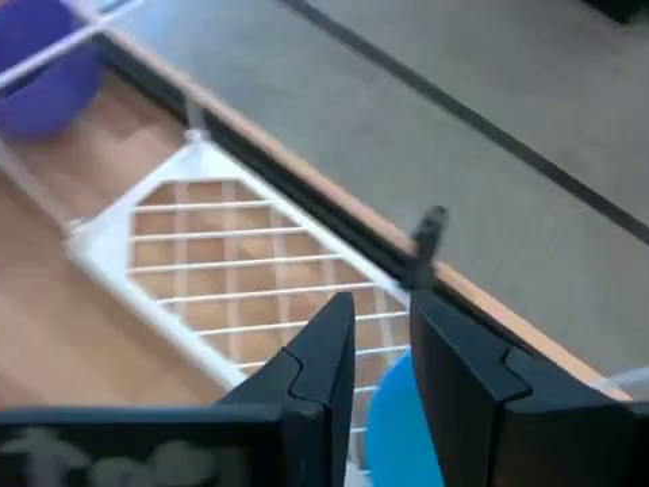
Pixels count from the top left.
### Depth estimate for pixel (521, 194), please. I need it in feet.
About 4.8 feet from the camera.

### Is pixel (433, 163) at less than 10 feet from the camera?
Yes.

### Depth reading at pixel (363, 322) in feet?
The depth is 1.0 feet.

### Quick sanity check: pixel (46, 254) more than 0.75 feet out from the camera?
Yes.

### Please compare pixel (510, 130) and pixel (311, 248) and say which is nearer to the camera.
It looks like pixel (311, 248) is nearer.

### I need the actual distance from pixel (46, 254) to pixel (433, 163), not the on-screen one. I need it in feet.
roughly 4.3 feet

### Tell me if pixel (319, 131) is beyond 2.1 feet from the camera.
Yes.

